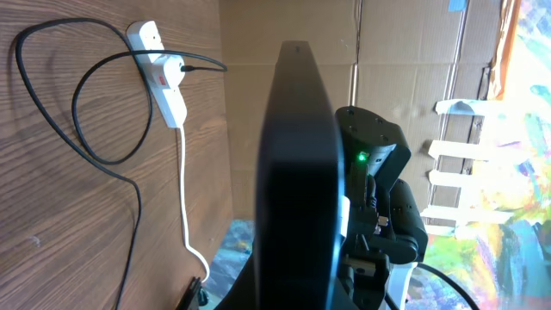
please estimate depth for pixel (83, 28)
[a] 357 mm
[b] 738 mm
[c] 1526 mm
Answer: [a] 357 mm
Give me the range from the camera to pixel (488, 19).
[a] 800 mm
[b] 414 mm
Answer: [a] 800 mm
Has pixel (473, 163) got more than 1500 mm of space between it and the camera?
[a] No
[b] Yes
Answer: [a] No
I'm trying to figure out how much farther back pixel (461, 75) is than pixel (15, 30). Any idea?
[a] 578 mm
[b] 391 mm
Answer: [a] 578 mm
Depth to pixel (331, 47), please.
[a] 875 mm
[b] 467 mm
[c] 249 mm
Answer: [a] 875 mm
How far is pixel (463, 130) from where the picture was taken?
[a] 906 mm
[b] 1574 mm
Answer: [a] 906 mm
